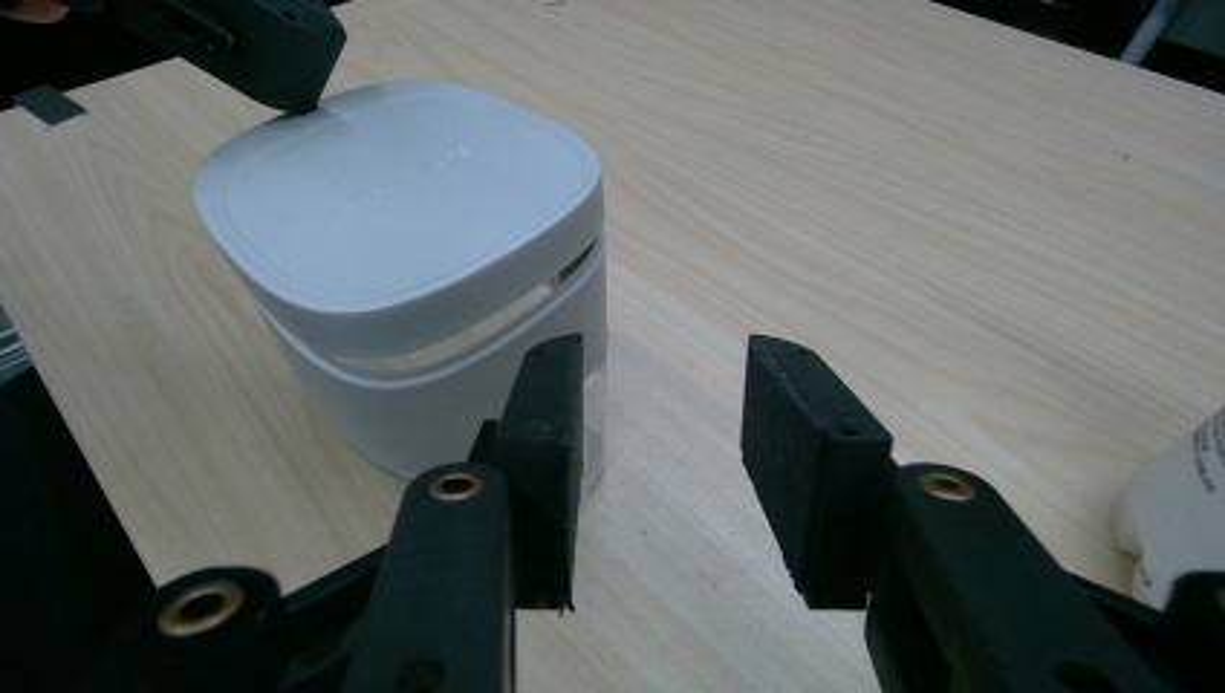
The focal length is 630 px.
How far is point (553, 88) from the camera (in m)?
0.388
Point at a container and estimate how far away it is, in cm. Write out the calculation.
Pixel: (403, 209)
Opposite edges: (241, 275), (602, 285)
Size in the image = sqrt((602 - 241)^2 + (285 - 275)^2) = 361 px
Actual size: about 7.1 cm
Distance = focal length * actual size / size in the image = 630 * 7.1 / 361 = 12.4 cm
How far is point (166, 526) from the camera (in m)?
0.205
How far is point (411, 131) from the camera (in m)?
0.150
